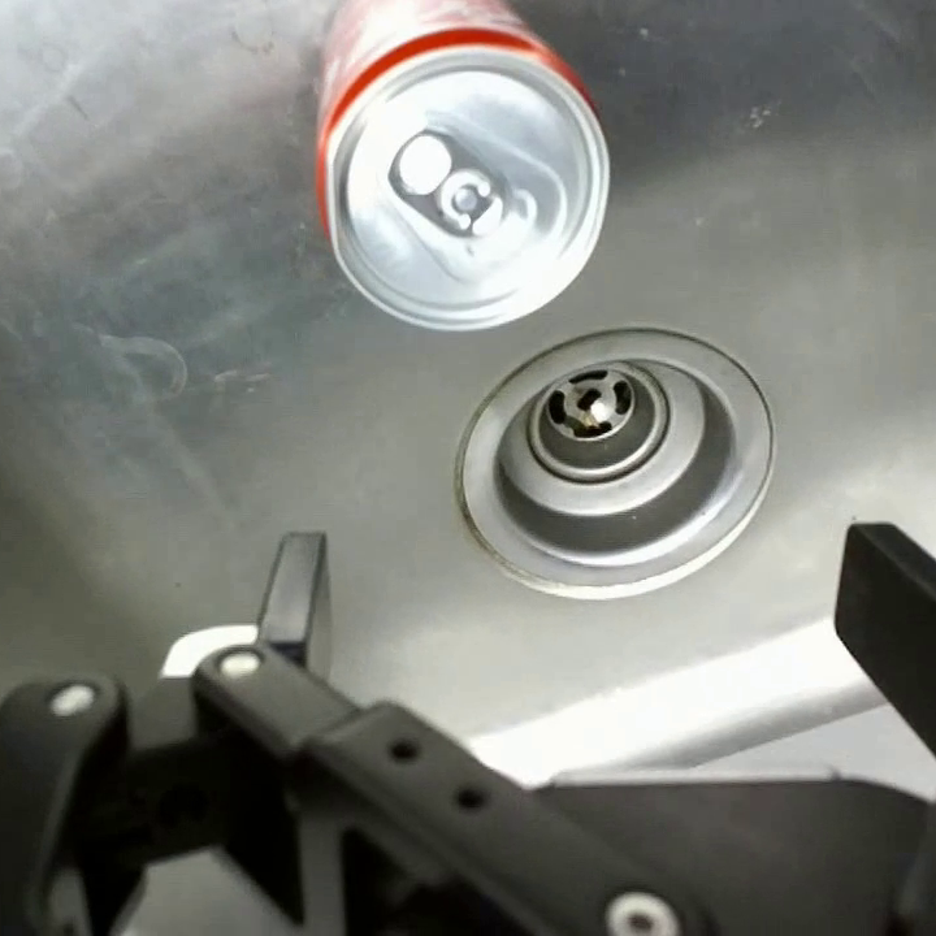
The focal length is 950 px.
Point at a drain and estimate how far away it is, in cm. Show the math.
Pixel: (619, 437)
Edge pixels: (466, 514), (767, 414)
Apparent size = √((767 - 466)² + (514 - 414)²) = 317 px
Actual size ≈ 10.9 cm
Distance from the camera = focal length × actual size / apparent size = 950 × 10.9 / 317 = 32.7 cm
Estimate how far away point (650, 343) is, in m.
0.31
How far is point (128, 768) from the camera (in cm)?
10.9
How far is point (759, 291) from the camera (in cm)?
29.8
